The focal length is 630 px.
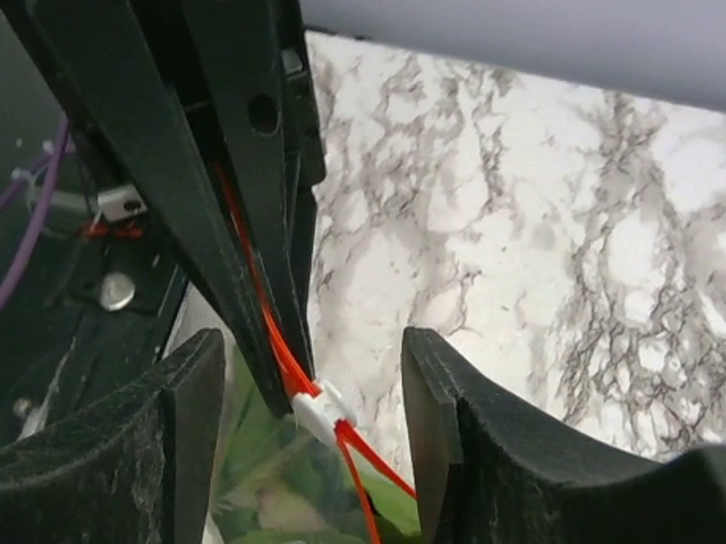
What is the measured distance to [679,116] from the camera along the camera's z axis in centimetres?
62.3

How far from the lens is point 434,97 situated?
0.600 metres

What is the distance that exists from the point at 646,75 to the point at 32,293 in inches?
24.32

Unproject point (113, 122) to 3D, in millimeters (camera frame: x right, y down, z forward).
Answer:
(-59, -36, 145)

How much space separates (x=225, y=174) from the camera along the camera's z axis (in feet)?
0.537

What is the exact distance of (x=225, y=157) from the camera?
0.160 meters

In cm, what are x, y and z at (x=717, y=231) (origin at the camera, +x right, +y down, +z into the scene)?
(31.1, -3.6, 55.3)

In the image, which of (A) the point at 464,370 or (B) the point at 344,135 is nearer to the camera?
(A) the point at 464,370

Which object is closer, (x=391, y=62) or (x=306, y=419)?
(x=306, y=419)

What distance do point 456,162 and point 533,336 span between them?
0.572 feet

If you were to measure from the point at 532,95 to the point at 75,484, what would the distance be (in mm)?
617

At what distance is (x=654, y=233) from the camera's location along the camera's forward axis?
54.4 cm

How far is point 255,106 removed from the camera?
156mm

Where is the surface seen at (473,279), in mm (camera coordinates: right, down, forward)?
(88, 6, 501)

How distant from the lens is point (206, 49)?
0.471ft

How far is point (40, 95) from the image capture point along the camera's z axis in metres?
0.547

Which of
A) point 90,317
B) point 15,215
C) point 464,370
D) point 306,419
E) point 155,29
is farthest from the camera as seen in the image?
point 15,215

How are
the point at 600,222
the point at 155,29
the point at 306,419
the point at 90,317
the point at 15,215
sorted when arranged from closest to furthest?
the point at 155,29 < the point at 306,419 < the point at 90,317 < the point at 15,215 < the point at 600,222

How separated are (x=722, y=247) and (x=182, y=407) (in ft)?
1.835

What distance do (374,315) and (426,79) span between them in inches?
10.44

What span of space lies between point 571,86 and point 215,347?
23.17 inches

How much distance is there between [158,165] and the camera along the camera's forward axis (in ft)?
0.498

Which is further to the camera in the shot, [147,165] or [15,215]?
[15,215]
